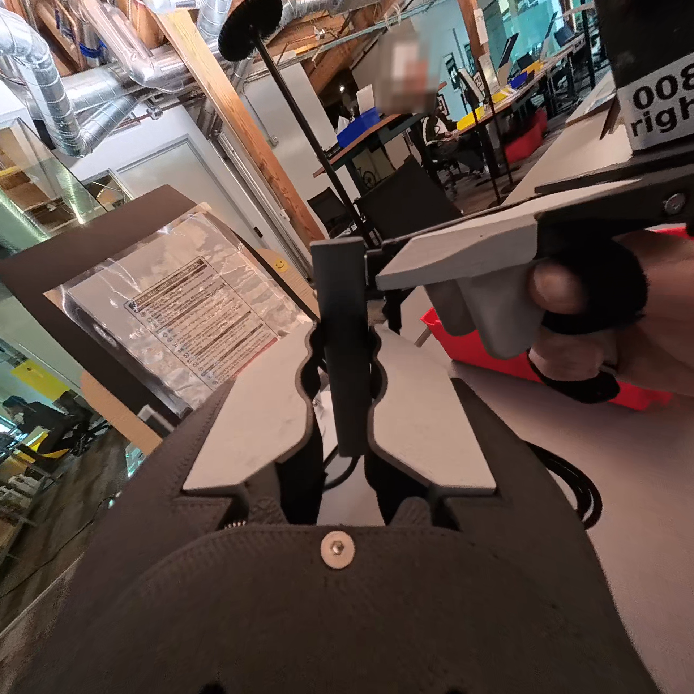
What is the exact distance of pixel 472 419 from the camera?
79mm

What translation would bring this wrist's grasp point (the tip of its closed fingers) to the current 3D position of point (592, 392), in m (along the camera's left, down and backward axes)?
(-0.132, 0.034, -0.012)

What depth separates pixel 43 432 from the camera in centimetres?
468.8

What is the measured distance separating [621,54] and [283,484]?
220 millimetres

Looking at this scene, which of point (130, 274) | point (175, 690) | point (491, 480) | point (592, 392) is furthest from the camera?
point (130, 274)

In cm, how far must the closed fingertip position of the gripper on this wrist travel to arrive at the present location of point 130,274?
40.7

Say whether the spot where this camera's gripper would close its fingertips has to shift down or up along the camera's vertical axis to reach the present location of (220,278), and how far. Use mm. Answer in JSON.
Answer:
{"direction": "up", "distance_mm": 97}

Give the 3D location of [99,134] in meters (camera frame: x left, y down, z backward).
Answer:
(2.252, -1.935, -2.654)

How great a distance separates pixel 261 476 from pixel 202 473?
0.014 m

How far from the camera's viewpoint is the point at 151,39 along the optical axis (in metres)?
2.647

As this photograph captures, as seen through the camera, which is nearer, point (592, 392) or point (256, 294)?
point (592, 392)

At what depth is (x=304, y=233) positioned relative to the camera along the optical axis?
306.4 centimetres

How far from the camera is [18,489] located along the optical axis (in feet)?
11.598

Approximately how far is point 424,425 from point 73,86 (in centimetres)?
382.2

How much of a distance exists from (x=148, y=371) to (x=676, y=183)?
48.5 centimetres

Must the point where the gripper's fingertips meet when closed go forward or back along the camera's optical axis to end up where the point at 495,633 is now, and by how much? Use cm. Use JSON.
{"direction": "back", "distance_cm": 10.3}

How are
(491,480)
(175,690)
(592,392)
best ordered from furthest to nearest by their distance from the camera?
(592,392) > (491,480) > (175,690)

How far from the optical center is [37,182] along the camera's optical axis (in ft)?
9.287

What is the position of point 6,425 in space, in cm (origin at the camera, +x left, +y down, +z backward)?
(491.2, 114.0, -420.3)

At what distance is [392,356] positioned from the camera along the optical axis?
0.341ft

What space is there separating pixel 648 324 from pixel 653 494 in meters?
0.238

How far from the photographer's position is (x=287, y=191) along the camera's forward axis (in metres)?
2.873

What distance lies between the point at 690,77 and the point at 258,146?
10.645 ft

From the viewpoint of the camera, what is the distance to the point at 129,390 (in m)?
0.383

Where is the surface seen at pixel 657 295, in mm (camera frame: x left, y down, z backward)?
(-119, -20, -111)

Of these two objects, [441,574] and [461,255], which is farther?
[461,255]

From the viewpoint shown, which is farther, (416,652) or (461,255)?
(461,255)
